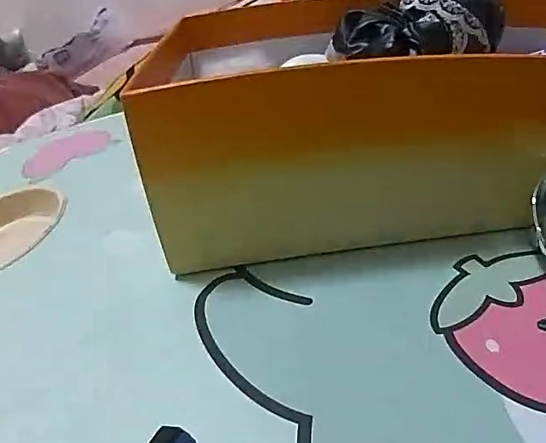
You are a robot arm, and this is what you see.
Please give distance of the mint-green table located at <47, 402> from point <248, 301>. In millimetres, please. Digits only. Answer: 72
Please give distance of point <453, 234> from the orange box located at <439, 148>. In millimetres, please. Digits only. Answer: 36
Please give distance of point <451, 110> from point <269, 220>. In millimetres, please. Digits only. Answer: 66
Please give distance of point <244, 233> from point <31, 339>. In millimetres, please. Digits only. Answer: 85
